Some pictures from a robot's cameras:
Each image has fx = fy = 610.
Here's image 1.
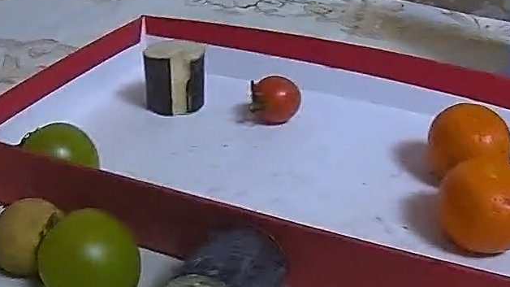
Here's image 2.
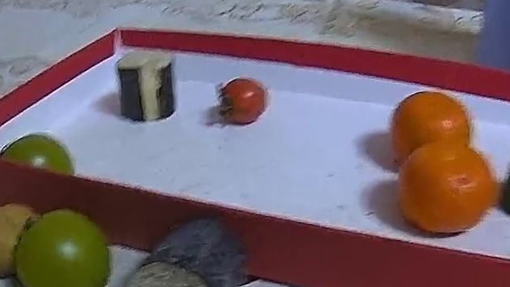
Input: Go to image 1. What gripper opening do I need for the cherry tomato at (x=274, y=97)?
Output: I'd put it at 2.7 centimetres.
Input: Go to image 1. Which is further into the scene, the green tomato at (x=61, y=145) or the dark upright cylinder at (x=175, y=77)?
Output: The dark upright cylinder lies farther out.
